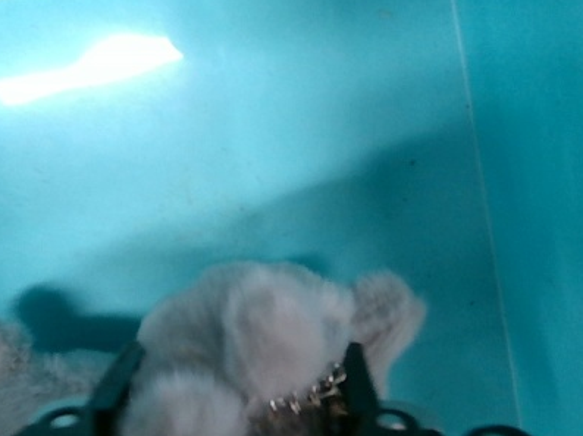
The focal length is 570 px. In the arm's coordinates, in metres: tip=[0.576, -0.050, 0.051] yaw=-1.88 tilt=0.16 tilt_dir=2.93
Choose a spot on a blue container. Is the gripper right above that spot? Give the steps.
Blue container: pixel (118, 56)
Spot straight below the gripper: (242, 391)
Error right in the image ≈ -0.041 m
Error up in the image ≈ 0.094 m
Image right, in the arm's axes = (cos(yaw), sin(yaw)) = (cos(-1.88), sin(-1.88)) = (-0.304, -0.953)
Image up, in the arm's axes = (-sin(yaw), cos(yaw)) = (0.953, -0.304)
Move = error right × image right + error up × image up = -0.041 × (-0.304, -0.953) + 0.094 × (0.953, -0.304) = (0.102, 0.010) m
Goal = tip + move = (0.576, -0.050) + (0.102, 0.010) = (0.678, -0.040) m
Length of the move = √(0.102² + 0.010²) = 0.102 m
Lined up (within 0.02 m)? 0.102 ≥ 0.02, so no
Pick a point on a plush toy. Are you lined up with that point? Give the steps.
Plush toy: pixel (219, 430)
Spot straight below the gripper: (242, 391)
Error right in the image ≈ -0.002 m
Error up in the image ≈ 0.014 m (as if seen from straight overhead; perspective puts the point's pixel below the landing spot)
Image right, in the arm's axes = (cos(yaw), sin(yaw)) = (cos(-1.88), sin(-1.88)) = (-0.304, -0.953)
Image up, in the arm's axes = (-sin(yaw), cos(yaw)) = (0.953, -0.304)
Move = error right × image right + error up × image up = -0.002 × (-0.304, -0.953) + 0.014 × (0.953, -0.304) = (0.014, -0.002) m
Goal = tip + move = (0.576, -0.050) + (0.014, -0.002) = (0.590, -0.052) m
Length of the move = √(0.014² + (-0.002)²) = 0.014 m
Lined up (within 0.02 m)? 0.014 < 0.02, so yes
